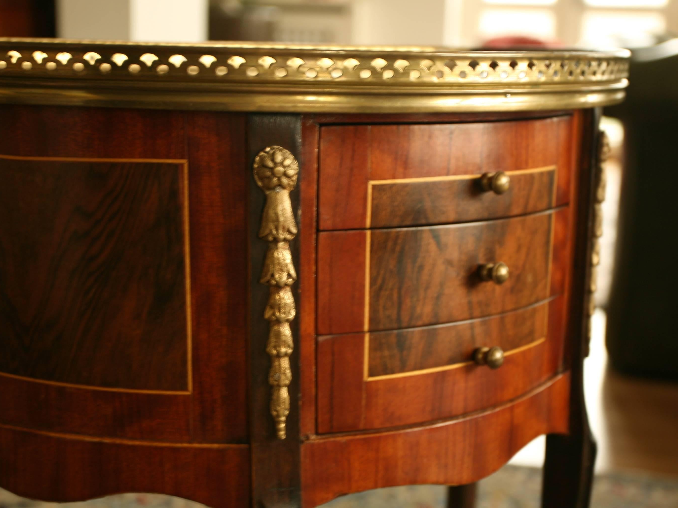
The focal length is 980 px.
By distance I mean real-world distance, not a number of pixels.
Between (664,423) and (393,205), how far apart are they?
2.04 m

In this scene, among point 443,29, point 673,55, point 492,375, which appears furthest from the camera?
point 443,29

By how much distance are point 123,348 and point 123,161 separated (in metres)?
0.17

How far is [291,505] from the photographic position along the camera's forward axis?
0.90 m

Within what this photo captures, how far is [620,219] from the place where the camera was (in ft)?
9.90

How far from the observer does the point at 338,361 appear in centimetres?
90

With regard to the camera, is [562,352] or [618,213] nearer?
[562,352]

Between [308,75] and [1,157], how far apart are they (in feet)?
0.96

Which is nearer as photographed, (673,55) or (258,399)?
(258,399)

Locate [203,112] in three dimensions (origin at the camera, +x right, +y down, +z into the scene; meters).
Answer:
(-0.11, -0.12, 0.83)

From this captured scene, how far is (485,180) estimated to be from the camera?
0.93m

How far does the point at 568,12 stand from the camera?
9146 millimetres

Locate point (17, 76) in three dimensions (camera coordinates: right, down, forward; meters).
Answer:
(-0.27, -0.15, 0.84)

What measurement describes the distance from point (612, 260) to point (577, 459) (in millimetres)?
2004

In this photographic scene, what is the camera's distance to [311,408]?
905 millimetres

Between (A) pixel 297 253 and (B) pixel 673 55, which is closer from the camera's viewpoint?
(A) pixel 297 253

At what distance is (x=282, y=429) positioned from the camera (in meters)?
0.88

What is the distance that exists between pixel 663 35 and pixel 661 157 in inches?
46.0

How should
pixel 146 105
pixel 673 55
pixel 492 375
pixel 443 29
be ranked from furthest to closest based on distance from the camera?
pixel 443 29, pixel 673 55, pixel 492 375, pixel 146 105

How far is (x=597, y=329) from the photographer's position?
3662 mm

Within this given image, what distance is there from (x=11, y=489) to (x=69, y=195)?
12.1 inches

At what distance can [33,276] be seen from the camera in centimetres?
89

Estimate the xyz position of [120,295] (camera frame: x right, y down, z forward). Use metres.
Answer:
(-0.19, 0.04, 0.87)
